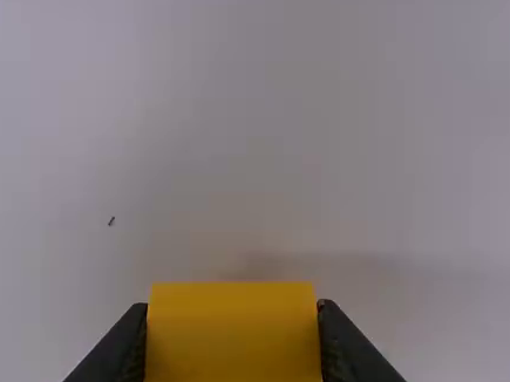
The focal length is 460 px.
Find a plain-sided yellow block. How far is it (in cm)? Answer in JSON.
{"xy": [233, 359], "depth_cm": 8.1}
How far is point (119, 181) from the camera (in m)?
0.11
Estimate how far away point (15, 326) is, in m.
0.12
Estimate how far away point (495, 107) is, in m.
0.10
